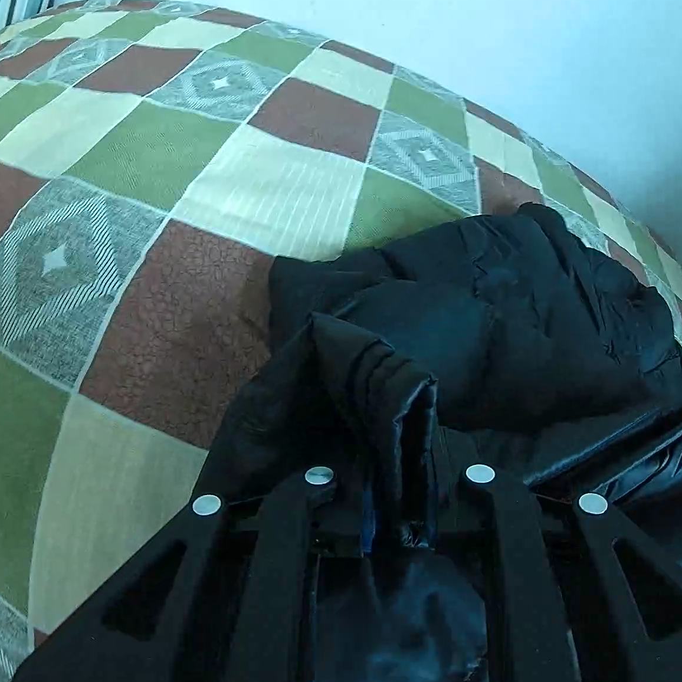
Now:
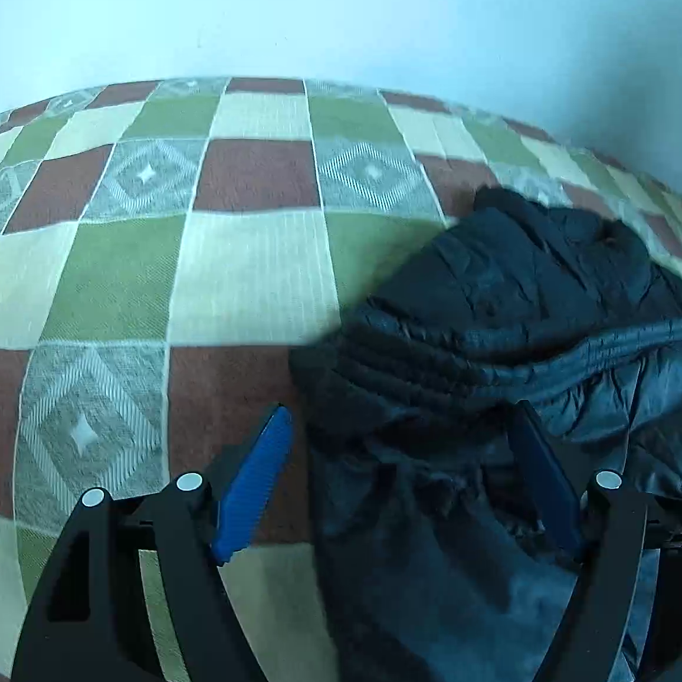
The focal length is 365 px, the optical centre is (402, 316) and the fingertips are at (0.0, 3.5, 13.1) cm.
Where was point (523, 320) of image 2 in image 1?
[524, 323]
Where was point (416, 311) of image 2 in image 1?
[417, 270]
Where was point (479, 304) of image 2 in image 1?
[483, 290]
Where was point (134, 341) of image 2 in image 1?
[141, 203]
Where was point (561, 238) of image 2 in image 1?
[590, 277]
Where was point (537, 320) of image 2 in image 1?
[539, 332]
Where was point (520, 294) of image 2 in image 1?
[529, 303]
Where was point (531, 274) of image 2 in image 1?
[548, 291]
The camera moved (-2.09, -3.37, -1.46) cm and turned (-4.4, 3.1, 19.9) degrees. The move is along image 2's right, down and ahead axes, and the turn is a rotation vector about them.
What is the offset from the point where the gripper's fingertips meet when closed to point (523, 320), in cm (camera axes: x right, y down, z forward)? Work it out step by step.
Match in image 1: (524, 323)
Lens distortion: small
With the camera's turn undone = (524, 323) rotated by (4.4, -3.1, -19.9) degrees = (494, 257)
Parallax in y = 257 - 320 = -63 px
Pixels from centre = 257 - 316 = -59 px
Depth = (focal length × move down - pixels from centre × move ahead) / parallax = (365 × (-3.37) - (-59) × (-1.46)) / (-63) = (-1230.05 - 86.14) / (-63) = -1316.19 / (-63) = 20.9 cm
Right of the camera ≈ 7.2 cm
Down from the camera ≈ 0.2 cm
From the fingertips = (right, down, depth) - fingertips = (7.2, 0.2, 20.9) - (0.0, 3.5, 13.1) = (7.2, -3.3, 7.8) cm
Would closing now pinch that exact spot? no
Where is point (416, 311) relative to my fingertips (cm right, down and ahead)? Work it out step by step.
Match in image 1: (417, 270)
Lens distortion: small
With the camera's turn undone = (417, 270) rotated by (4.4, -3.1, -19.9) degrees = (376, 243)
Parallax in y = 243 - 311 = -68 px
Pixels from centre = 243 - 316 = -73 px
Depth = (focal length × move down - pixels from centre × move ahead) / parallax = (365 × (-3.37) - (-73) × (-1.46)) / (-68) = (-1230.05 - 106.58) / (-68) = -1336.63 / (-68) = 19.7 cm
Right of the camera = (x - centre x) × depth / focal length = (416 - 402) × 19.7 / 365 = 0.8 cm
Down from the camera = (y - centre y) × depth / focal length = (311 - 316) × 19.7 / 365 = -0.3 cm
From the fingertips = (right, down, depth) - fingertips = (0.8, -0.3, 19.7) - (0.0, 3.5, 13.1) = (0.8, -3.8, 6.6) cm
Would closing now pinch that exact spot? no
